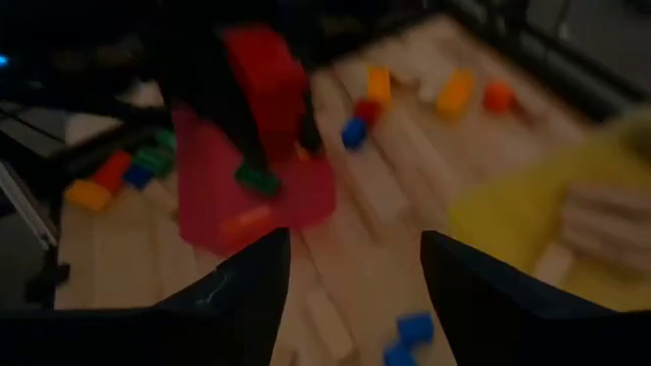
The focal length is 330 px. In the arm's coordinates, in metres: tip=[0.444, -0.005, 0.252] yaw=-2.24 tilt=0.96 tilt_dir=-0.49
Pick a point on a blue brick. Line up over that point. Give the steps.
Blue brick: at (417, 323)
Spot straight below the gripper: (402, 339)
Error right in the image ≈ 0.014 m
Error up in the image ≈ 0.013 m
Image right, in the arm's axes = (cos(yaw), sin(yaw)) = (cos(-2.24), sin(-2.24)) = (-0.620, -0.784)
Image up, in the arm's axes = (-sin(yaw), cos(yaw)) = (0.784, -0.620)
Move = error right × image right + error up × image up = 0.014 × (-0.620, -0.784) + 0.013 × (0.784, -0.620) = (0.002, -0.019) m
Goal = tip + move = (0.444, -0.005) + (0.002, -0.019) = (0.446, -0.024) m
Distance to move = √(0.002² + (-0.019)²) = 0.019 m
Already lined up (within 0.02 m)? 0.019 < 0.02, so yes
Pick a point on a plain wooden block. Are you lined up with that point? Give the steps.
Plain wooden block: at (329, 323)
Spot straight below the gripper: (402, 339)
Error right in the image ≈ -0.073 m
Error up in the image ≈ 0.019 m
Image right, in the arm's axes = (cos(yaw), sin(yaw)) = (cos(-2.24), sin(-2.24)) = (-0.620, -0.784)
Image up, in the arm's axes = (-sin(yaw), cos(yaw)) = (0.784, -0.620)
Move = error right × image right + error up × image up = -0.073 × (-0.620, -0.784) + 0.019 × (0.784, -0.620) = (0.060, 0.045) m
Goal = tip + move = (0.444, -0.005) + (0.060, 0.045) = (0.504, 0.040) m
Distance to move = √(0.060² + 0.045²) = 0.075 m
Lined up (within 0.02 m)? 0.075 ≥ 0.02, so no
